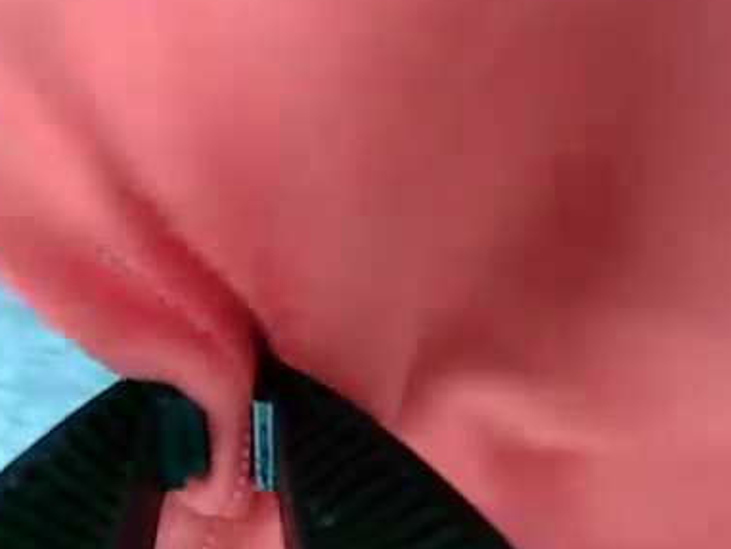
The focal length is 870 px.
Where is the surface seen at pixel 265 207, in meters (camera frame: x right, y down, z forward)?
(-0.013, -0.009, 0.110)

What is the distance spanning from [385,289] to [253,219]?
2.2 centimetres

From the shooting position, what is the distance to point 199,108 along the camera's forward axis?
0.10 meters

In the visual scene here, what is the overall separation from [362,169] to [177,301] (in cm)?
3.1

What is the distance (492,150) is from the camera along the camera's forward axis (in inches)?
4.32

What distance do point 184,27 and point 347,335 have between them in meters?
0.05

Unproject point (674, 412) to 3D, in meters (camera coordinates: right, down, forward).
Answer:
(0.045, 0.020, 0.135)

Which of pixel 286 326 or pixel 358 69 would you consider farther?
pixel 286 326

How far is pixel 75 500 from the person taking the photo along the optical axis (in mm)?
95

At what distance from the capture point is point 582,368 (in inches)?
5.10

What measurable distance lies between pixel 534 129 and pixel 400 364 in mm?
40

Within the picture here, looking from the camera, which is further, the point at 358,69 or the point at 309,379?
the point at 309,379

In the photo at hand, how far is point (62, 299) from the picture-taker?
113 mm

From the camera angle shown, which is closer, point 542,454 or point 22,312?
point 22,312

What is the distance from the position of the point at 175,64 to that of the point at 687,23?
0.06 meters

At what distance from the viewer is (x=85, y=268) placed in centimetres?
11.0

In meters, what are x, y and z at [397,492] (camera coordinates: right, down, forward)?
(0.003, 0.024, 0.100)

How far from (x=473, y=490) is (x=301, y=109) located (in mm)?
73

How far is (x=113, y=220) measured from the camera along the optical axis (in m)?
0.11

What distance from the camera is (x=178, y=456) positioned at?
116 mm

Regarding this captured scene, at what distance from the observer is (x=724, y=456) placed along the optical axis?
143mm
